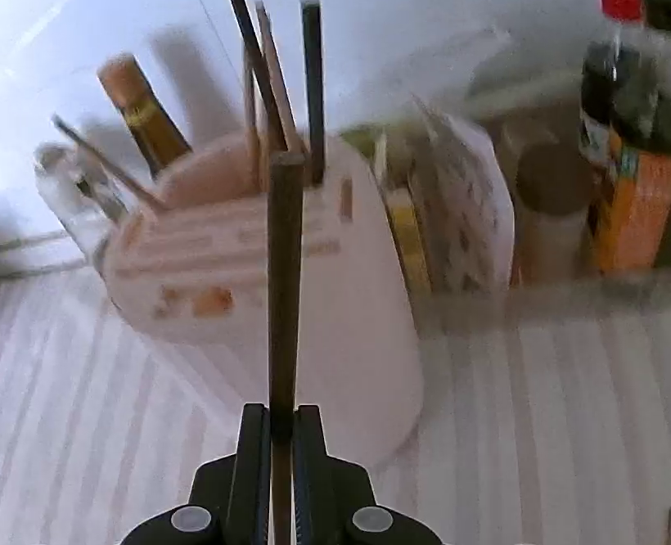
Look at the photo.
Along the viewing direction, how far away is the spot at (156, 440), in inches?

15.9 in

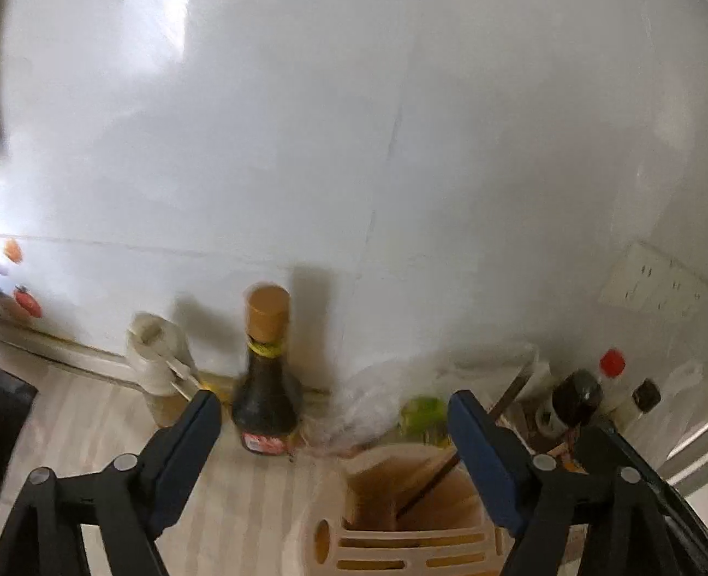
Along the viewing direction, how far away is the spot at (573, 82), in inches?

6.3 in

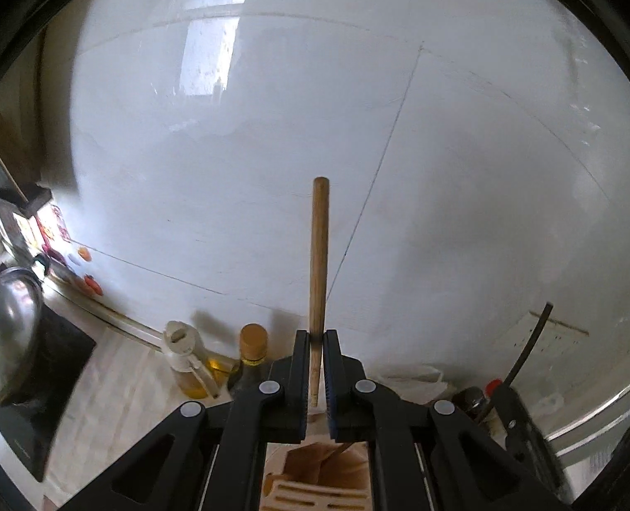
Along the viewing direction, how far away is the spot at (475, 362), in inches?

12.8 in

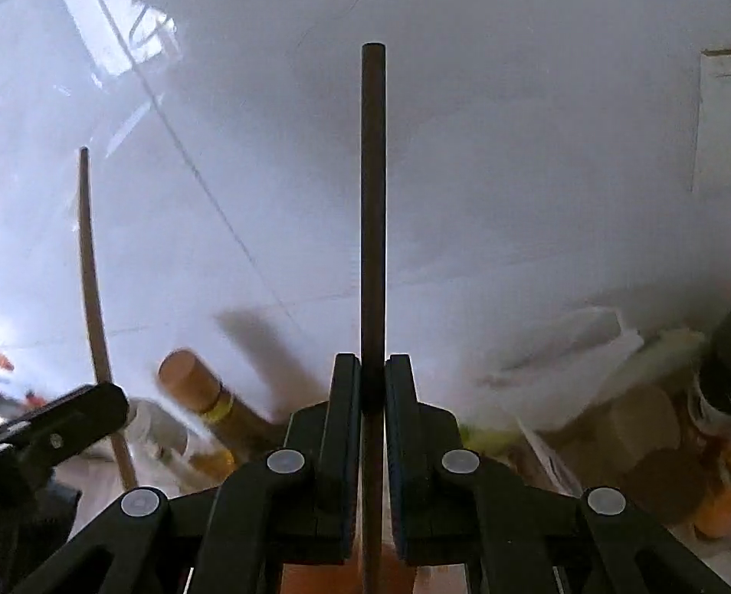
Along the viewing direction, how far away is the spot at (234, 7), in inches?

6.7 in

